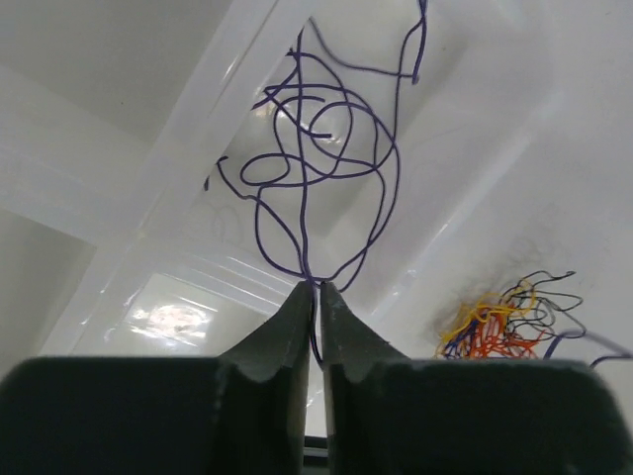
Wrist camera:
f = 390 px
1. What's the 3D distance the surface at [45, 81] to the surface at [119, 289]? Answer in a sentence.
distance from the surface at [45, 81] to the surface at [119, 289] is roughly 0.108 metres
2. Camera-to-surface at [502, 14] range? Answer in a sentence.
The surface at [502, 14] has a depth from the camera of 0.184 metres.
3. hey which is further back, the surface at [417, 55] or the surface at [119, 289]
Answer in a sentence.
Of the pair the surface at [417, 55] and the surface at [119, 289], the one farther out is the surface at [417, 55].
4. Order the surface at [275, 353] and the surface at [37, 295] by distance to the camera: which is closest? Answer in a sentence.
Of the surface at [275, 353] and the surface at [37, 295], the shallower in depth is the surface at [275, 353].
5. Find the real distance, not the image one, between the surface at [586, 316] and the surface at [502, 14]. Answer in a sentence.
Going straight from the surface at [586, 316] to the surface at [502, 14] covers 0.322 metres.
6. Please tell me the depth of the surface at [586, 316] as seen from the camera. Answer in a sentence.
The z-distance from the camera to the surface at [586, 316] is 0.381 metres.
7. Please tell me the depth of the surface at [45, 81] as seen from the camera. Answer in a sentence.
The camera is separated from the surface at [45, 81] by 0.180 metres.
